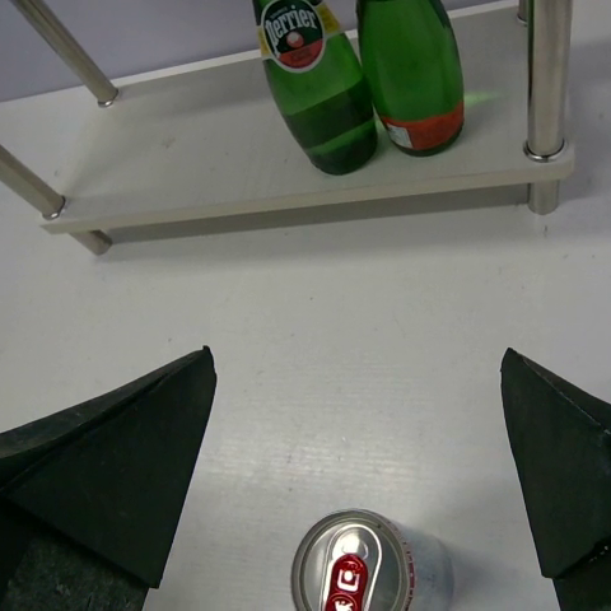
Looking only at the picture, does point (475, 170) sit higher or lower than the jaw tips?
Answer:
higher
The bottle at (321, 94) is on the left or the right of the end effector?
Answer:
left
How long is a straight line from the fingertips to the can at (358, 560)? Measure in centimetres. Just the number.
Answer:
10.2
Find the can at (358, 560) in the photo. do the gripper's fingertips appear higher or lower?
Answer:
higher
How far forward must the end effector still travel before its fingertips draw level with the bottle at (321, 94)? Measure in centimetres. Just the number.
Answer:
24.5
